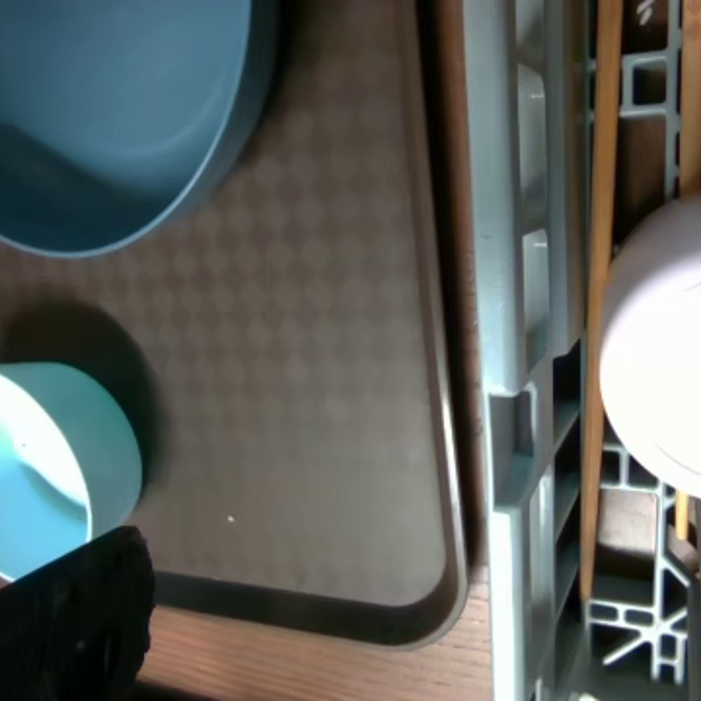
Input: Where does the wooden chopstick @ (608, 94) sit laterally compared with the fingertips? [cm]
Output: right 5.1
Input: What's the image-vertical offset of the wooden chopstick @ (608, 94) from the gripper's line in the wrist camera? [cm]
Output: up 6.1
Input: What's the remaining forward stroke to the wooden chopstick @ (608, 94)? [cm] Leave out the unit.
Output: 14.3
